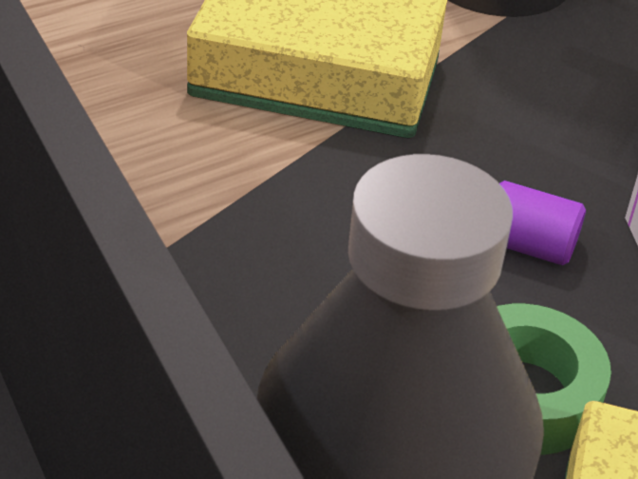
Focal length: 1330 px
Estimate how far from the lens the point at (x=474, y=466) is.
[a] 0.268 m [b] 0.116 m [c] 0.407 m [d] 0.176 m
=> a
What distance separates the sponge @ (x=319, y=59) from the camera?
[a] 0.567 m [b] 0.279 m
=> a
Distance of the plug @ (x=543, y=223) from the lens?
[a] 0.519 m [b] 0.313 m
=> a
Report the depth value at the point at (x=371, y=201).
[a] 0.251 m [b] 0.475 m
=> a
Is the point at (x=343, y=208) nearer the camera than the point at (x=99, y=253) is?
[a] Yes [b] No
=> b
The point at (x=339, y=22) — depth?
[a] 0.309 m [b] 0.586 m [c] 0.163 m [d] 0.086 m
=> b
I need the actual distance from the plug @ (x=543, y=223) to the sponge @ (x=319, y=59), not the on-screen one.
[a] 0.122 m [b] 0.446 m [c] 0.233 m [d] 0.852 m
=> a
